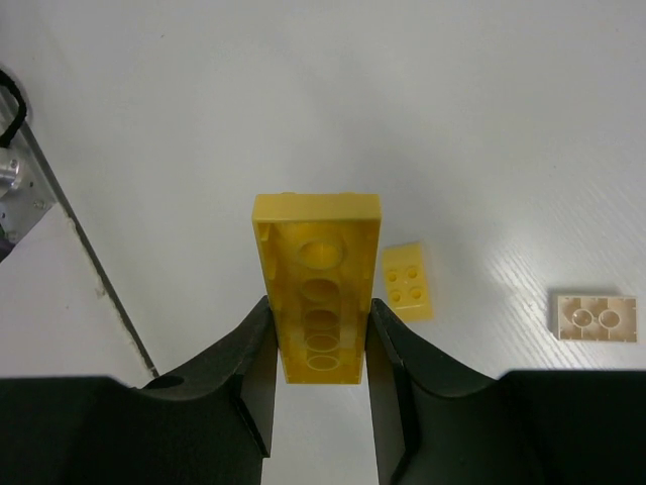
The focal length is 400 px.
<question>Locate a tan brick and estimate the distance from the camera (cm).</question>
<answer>(594, 316), 26.7 cm</answer>
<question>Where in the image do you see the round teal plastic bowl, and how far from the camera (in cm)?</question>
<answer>not in frame</answer>
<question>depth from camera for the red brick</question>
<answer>no red brick in this image</answer>
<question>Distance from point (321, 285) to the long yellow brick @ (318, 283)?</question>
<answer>0.1 cm</answer>
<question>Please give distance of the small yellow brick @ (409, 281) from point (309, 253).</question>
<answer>21.4 cm</answer>
